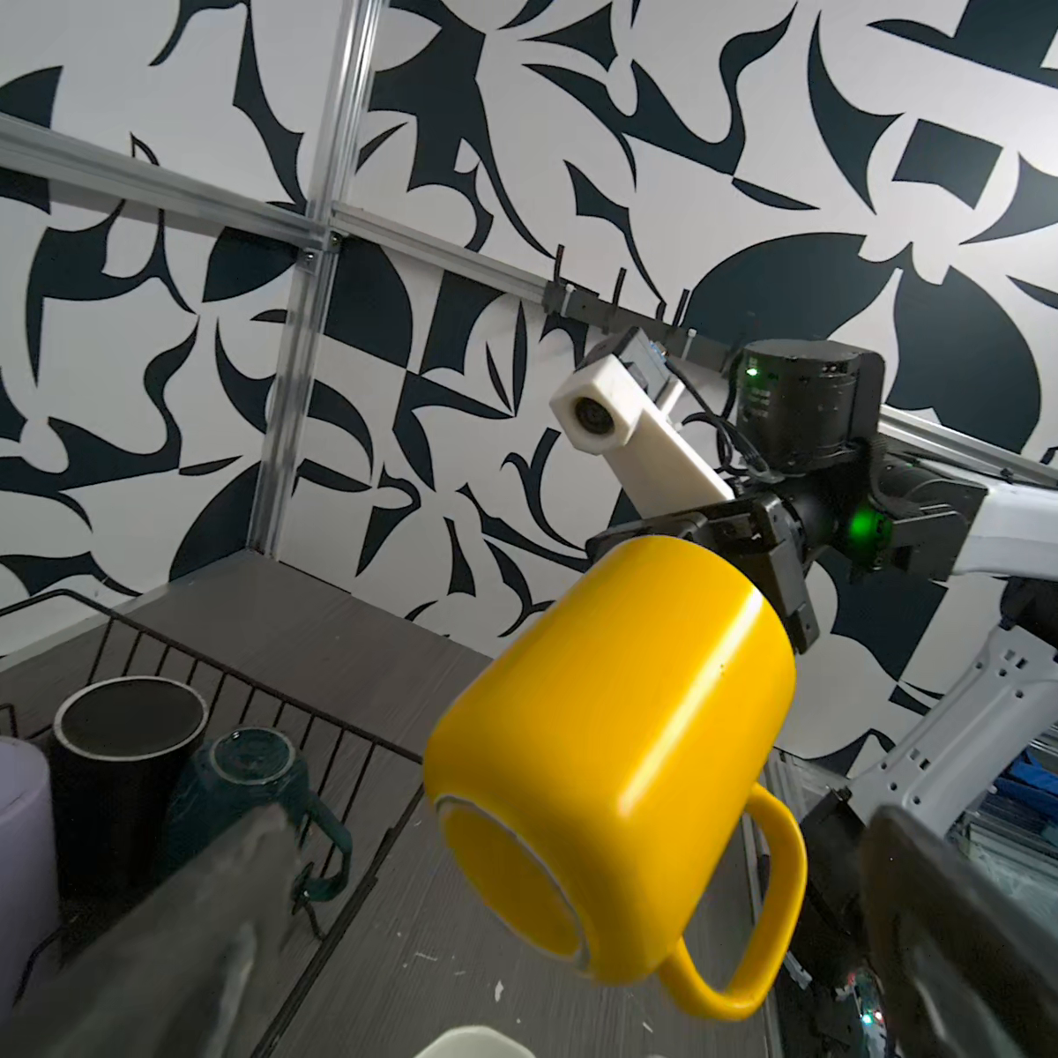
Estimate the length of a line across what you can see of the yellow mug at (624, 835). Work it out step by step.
True size ≈ 10.5 cm
Edges: (523, 937), (793, 667)
Size in pixels = √((793 − 523)² + (937 − 667)²) = 382 px
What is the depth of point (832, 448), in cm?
29.8
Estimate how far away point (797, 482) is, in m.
0.30
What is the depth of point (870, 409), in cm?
30.8
